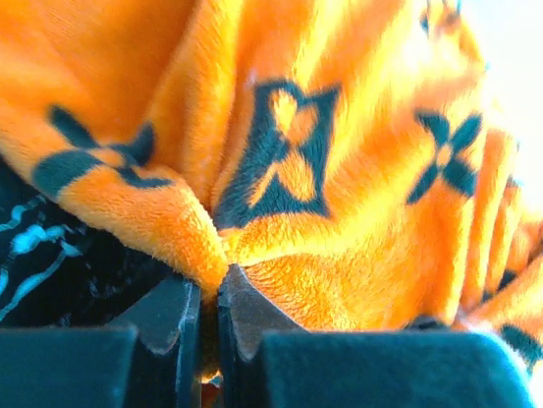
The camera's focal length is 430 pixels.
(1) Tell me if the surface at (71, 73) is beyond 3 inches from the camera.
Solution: yes
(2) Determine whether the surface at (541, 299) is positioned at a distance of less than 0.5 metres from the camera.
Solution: yes
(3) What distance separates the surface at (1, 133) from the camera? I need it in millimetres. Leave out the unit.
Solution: 104
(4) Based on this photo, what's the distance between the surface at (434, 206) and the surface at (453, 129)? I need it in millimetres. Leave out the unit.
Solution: 37
